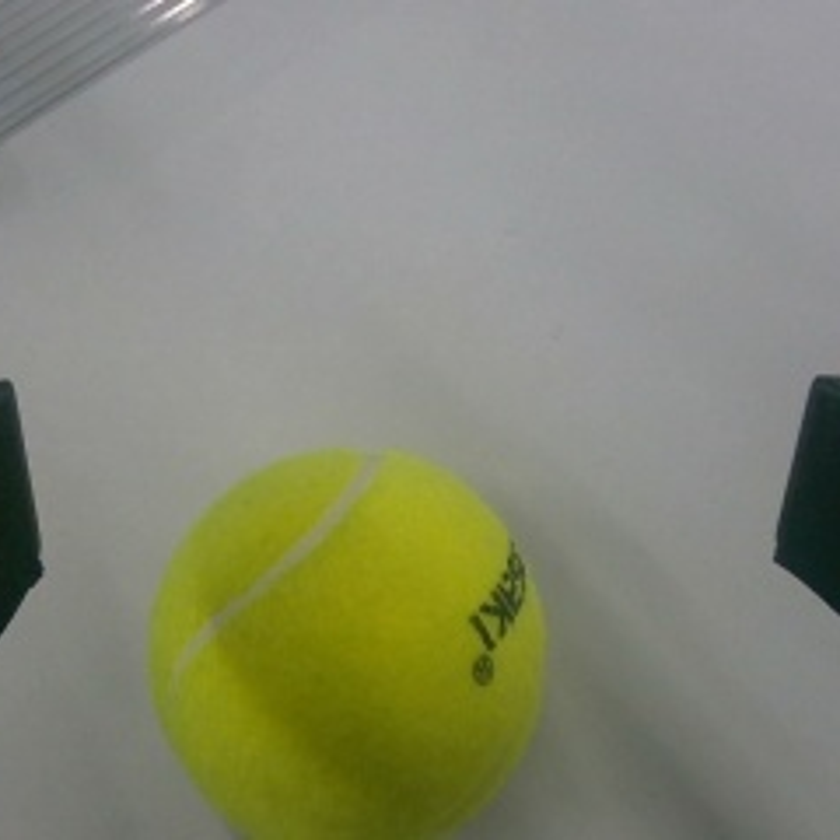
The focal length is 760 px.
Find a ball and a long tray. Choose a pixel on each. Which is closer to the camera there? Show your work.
Ball: pixel (348, 638), depth ≈ 10.2 cm
Long tray: pixel (15, 54), depth ≈ 27.7 cm
Depths: 10.2 < 27.7
Closer to the camera: ball
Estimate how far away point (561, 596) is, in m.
0.159
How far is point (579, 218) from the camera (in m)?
0.200
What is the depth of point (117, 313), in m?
0.217
